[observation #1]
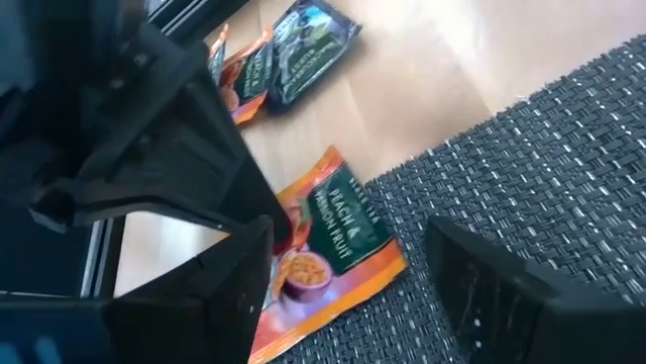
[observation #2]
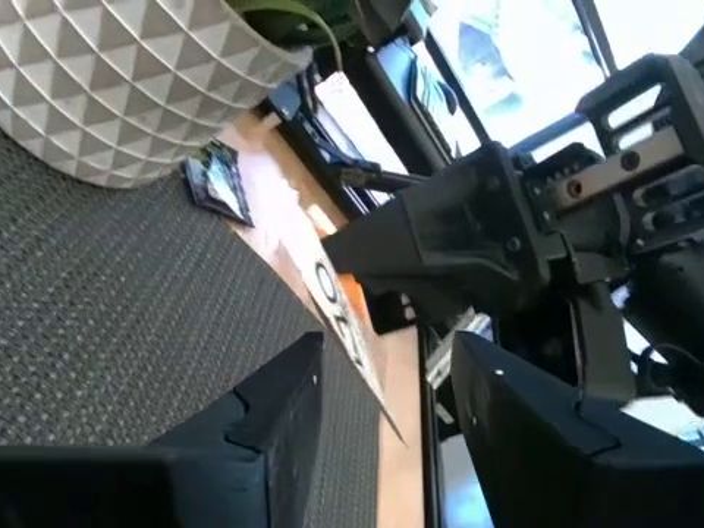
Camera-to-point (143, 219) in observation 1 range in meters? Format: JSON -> {"estimate_m": 0.211}
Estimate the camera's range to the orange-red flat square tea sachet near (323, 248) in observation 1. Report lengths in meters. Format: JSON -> {"estimate_m": 0.126}
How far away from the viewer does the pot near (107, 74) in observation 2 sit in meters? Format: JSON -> {"estimate_m": 0.208}
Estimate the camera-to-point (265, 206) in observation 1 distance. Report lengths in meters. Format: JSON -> {"estimate_m": 0.129}
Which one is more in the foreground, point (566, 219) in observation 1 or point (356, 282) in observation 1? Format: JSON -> {"estimate": "point (566, 219) in observation 1"}
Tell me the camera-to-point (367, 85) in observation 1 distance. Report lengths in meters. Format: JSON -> {"estimate_m": 0.144}
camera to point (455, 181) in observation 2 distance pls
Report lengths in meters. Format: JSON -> {"estimate_m": 0.189}
